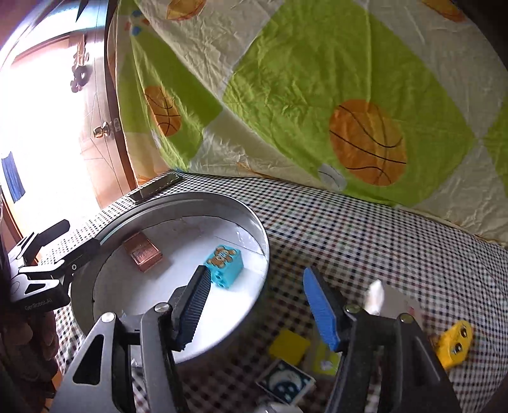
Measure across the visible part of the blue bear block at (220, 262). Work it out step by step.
Real size ≈ 4.2 cm
Endpoints: (209, 255), (238, 275)
Apparent size = √((238 − 209)² + (275 − 255)²) = 35 px
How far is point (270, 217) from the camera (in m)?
0.346
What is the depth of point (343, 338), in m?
0.060
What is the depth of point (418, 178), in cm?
26.3
